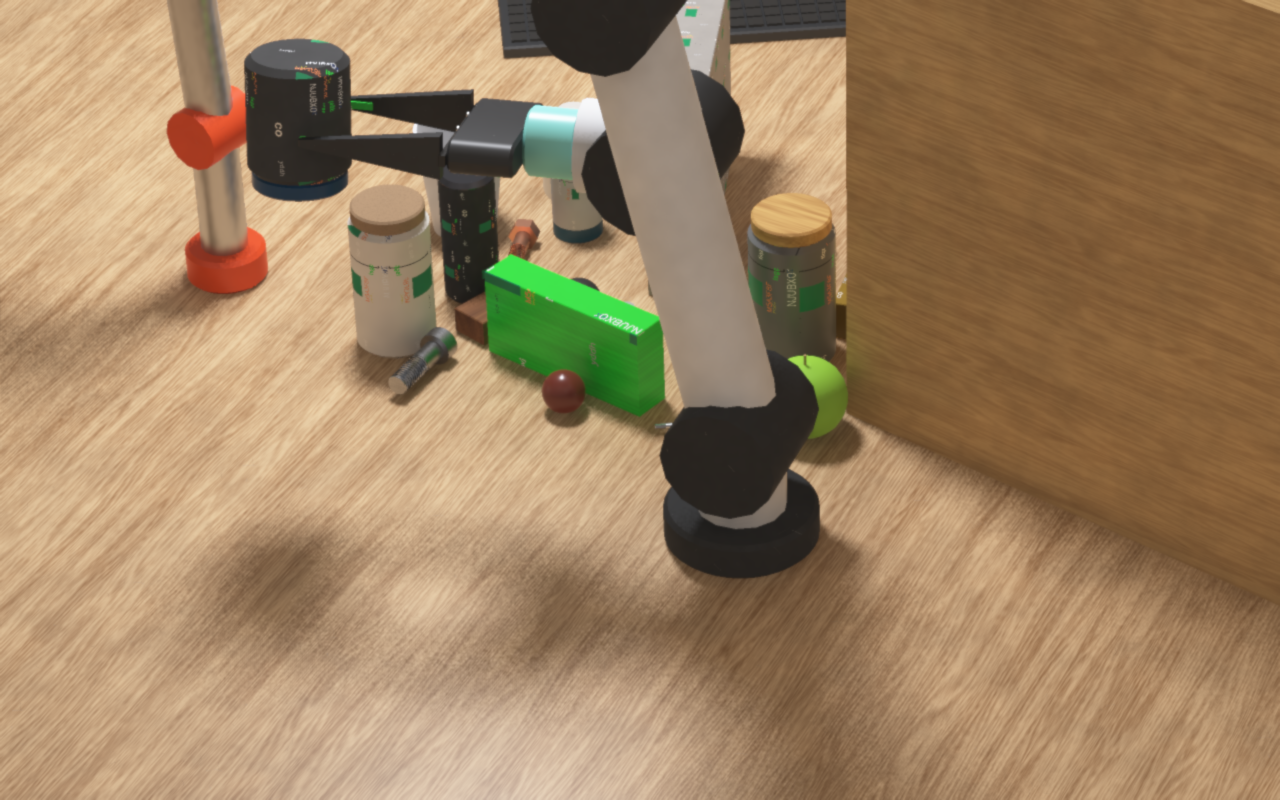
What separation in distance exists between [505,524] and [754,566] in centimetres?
23.3

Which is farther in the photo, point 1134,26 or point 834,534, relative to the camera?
point 834,534

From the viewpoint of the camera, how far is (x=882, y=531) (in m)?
3.507

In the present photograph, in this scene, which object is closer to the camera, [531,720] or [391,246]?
[531,720]

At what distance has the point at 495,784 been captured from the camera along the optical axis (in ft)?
10.638

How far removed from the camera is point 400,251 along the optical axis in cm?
367.9

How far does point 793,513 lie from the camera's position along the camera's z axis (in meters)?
3.473

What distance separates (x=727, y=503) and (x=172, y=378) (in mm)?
603

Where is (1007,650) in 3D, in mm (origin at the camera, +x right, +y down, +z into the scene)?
(305, 208, 3365)

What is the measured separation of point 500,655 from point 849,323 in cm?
46.7

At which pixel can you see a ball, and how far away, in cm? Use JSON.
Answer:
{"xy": [563, 391], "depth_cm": 364.3}

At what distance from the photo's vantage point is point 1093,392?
11.268 ft

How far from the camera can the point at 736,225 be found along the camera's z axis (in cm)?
392.4

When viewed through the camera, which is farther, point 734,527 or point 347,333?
point 347,333

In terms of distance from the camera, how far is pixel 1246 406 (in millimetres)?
3324

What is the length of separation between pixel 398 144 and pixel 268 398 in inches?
16.50

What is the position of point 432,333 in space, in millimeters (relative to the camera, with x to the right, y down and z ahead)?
(-191, -61, 3728)

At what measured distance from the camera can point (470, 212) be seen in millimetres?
3759
